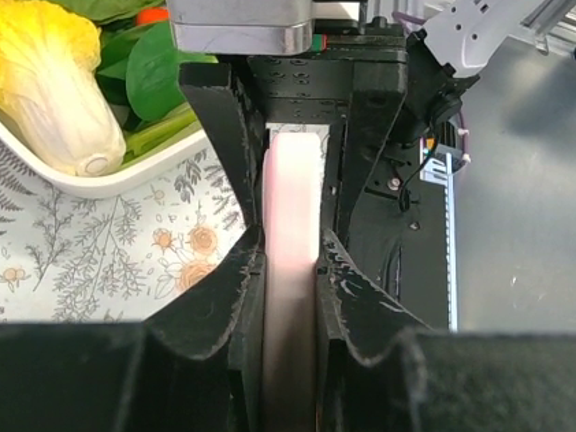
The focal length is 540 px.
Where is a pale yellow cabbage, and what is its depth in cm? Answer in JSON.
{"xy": [28, 52], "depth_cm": 46.3}
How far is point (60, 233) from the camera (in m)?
0.488
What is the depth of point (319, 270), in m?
0.111
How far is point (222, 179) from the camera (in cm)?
56.6
